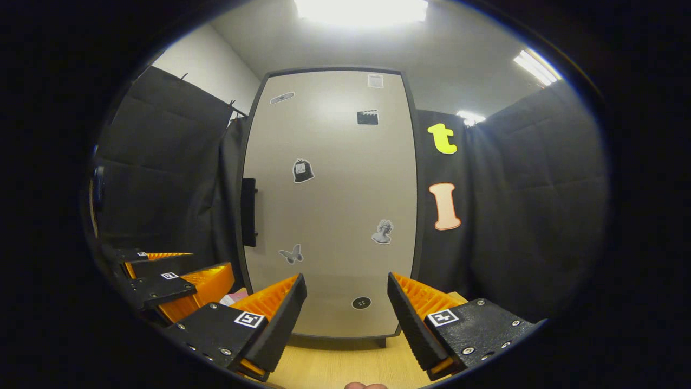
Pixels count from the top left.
From the lens, the spot at pixel (356,198) is about 323 mm away.
From the lens, the spot at pixel (415,206) is about 316 mm away.
From the lens, the spot at pixel (293,131) is about 337 mm away.
From the lens, the spot at pixel (291,177) is about 331 mm away.
